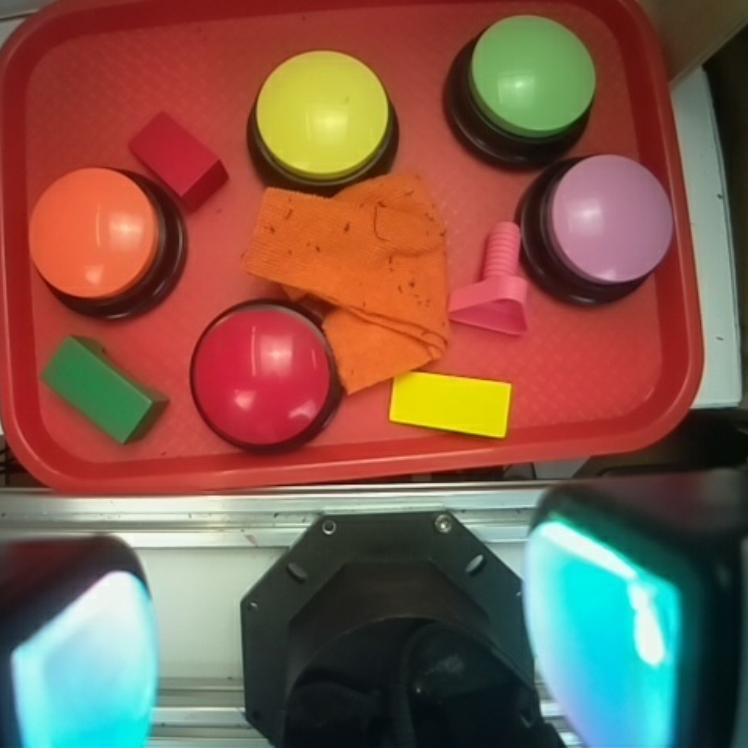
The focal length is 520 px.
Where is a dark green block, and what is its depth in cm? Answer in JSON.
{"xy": [103, 388], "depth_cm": 26.4}
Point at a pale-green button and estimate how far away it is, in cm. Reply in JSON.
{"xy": [530, 81], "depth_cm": 27.3}
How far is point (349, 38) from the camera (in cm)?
30.7
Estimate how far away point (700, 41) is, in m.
0.285
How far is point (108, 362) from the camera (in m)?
0.272
